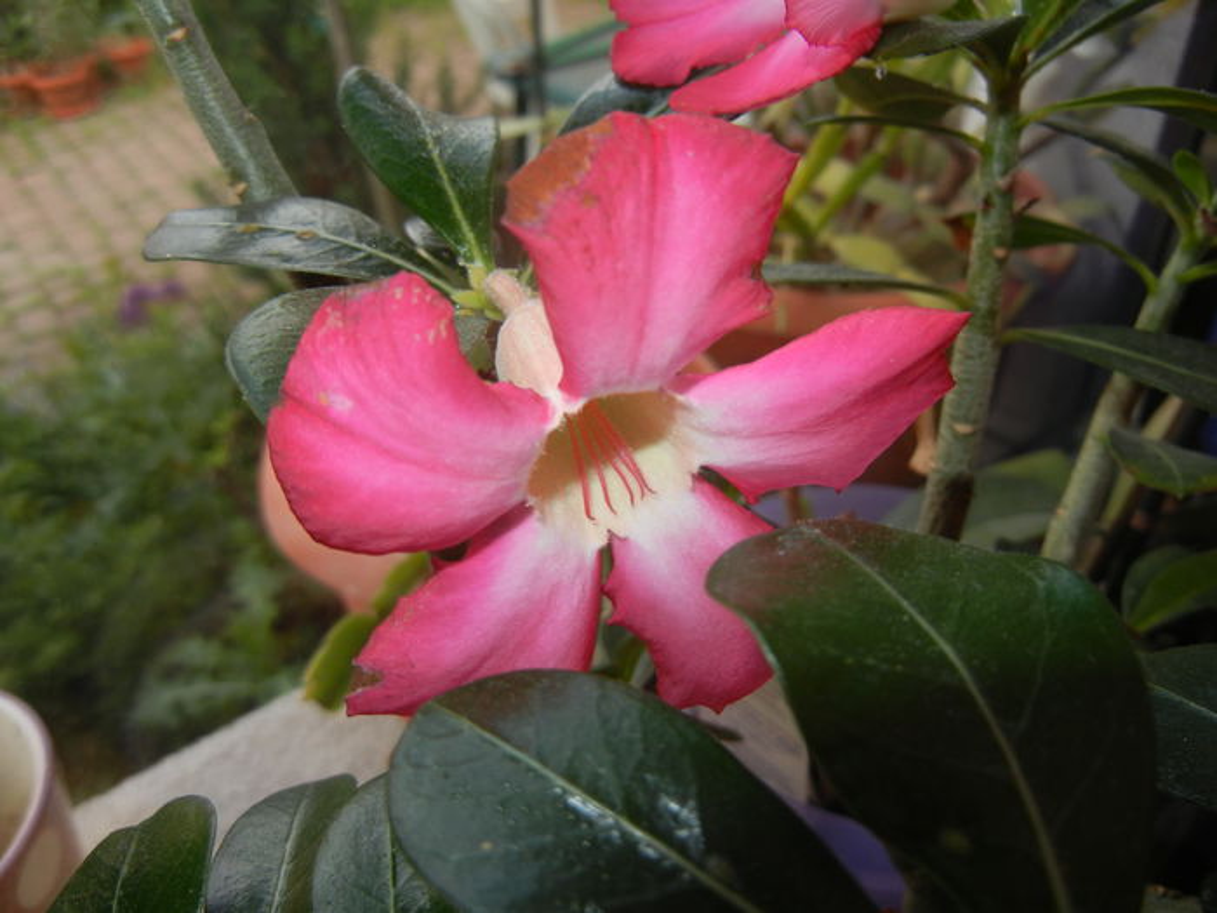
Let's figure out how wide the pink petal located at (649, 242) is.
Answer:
roughly 0.026 m
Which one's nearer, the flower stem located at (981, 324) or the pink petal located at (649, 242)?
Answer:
the pink petal
